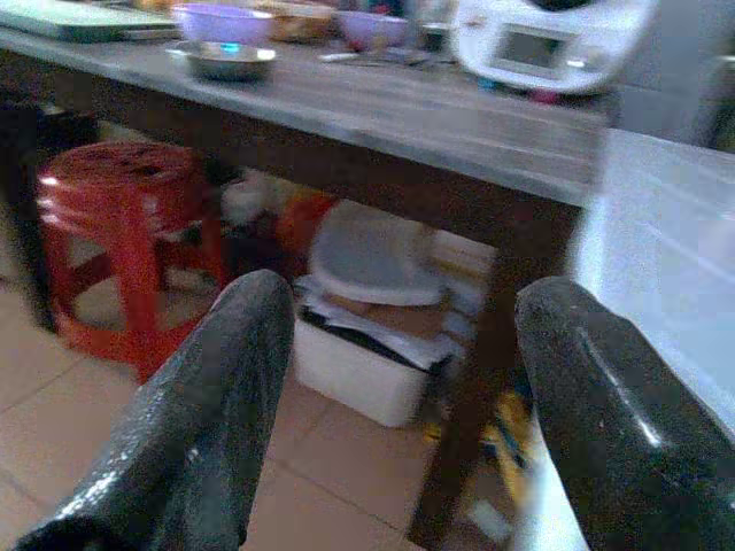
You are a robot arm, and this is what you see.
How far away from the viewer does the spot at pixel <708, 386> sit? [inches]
7.6 in

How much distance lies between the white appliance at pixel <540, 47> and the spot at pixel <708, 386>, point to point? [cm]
69.8 cm

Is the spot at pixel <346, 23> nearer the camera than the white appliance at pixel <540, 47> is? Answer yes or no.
no

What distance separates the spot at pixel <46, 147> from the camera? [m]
1.014 m

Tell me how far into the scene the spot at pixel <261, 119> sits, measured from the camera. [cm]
54.6 cm

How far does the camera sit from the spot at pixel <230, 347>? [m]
0.071 m

